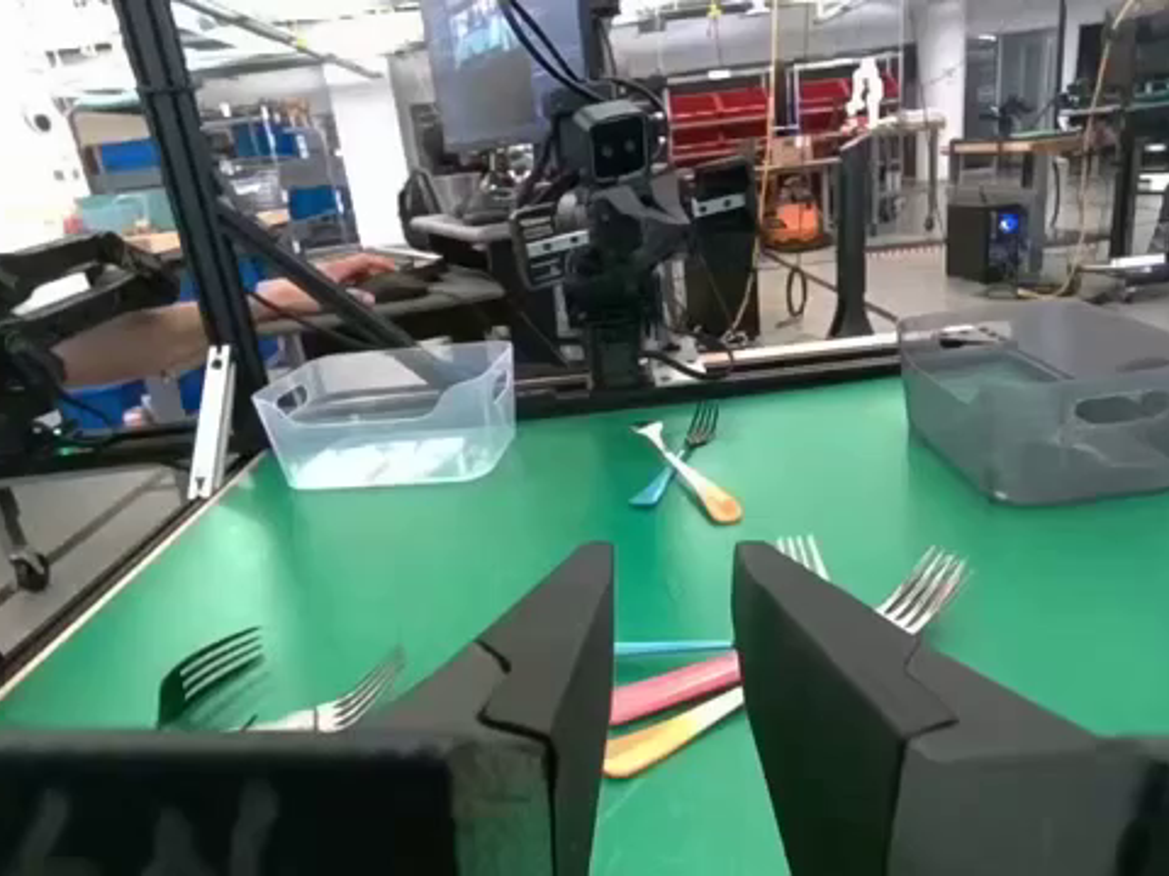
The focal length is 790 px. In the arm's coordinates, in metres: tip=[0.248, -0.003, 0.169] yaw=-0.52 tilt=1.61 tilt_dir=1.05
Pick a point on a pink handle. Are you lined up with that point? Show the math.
Pink handle: at (651, 694)
Going straight down, the gripper lands: below the image
Error right in the image ~ -0.010 m
Error up in the image ~ 0.210 m
Image right, in the arm's axes = (cos(yaw), sin(yaw)) = (cos(-0.52), sin(-0.52)) = (0.868, -0.497)
Image up, in the arm's axes = (-sin(yaw), cos(yaw)) = (0.497, 0.868)
Move = error right * image right + error up * image up = -0.010 * (0.868, -0.497) + 0.210 * (0.497, 0.868) = (0.096, 0.187) m
New position = tip + move = (0.248, -0.003) + (0.096, 0.187) = (0.344, 0.184) m
Distance to move = sqrt(0.096**2 + 0.187**2) = 0.210 m
Lined up (within 0.02 m)? 0.210 >= 0.02, so no
